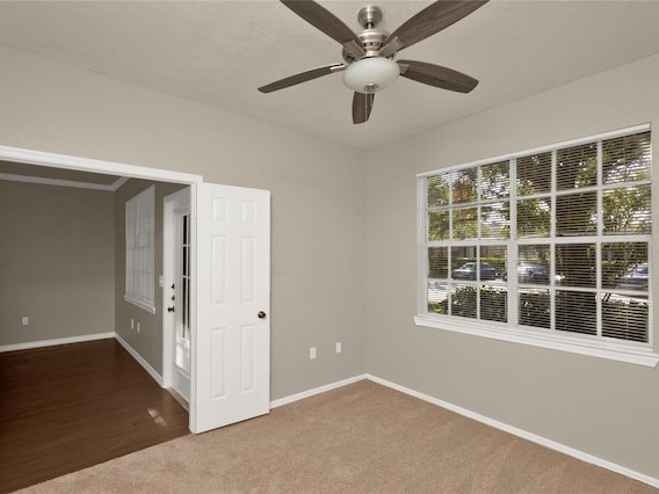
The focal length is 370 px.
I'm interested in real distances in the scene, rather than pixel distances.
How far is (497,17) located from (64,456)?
408 cm

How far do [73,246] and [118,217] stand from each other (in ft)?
3.02

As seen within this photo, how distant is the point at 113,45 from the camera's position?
233 centimetres

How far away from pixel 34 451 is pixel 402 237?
11.9 feet

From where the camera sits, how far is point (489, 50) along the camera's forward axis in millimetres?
2318

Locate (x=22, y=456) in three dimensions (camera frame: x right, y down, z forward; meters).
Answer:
(-2.25, 1.54, 2.71)

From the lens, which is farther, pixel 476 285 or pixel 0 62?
pixel 476 285

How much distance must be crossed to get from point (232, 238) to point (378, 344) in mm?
2117

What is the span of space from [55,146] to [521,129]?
3.50 m

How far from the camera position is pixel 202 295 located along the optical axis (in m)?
3.09

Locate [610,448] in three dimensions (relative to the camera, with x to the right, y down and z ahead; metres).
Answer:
(1.96, 1.40, 2.52)

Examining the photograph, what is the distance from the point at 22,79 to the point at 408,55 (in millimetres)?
2519

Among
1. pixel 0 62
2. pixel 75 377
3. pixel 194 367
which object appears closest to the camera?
pixel 0 62

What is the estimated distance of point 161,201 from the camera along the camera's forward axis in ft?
14.1

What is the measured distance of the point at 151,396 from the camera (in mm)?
3849

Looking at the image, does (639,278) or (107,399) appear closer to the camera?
(639,278)

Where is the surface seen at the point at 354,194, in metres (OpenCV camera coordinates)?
(0.30, -0.62, 4.31)

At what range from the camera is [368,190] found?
439cm

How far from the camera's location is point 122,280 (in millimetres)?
6175

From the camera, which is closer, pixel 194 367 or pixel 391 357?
pixel 194 367

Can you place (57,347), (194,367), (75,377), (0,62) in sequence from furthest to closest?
(57,347) → (75,377) → (194,367) → (0,62)

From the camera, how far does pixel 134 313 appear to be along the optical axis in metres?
5.43

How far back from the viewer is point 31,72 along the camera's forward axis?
243 cm
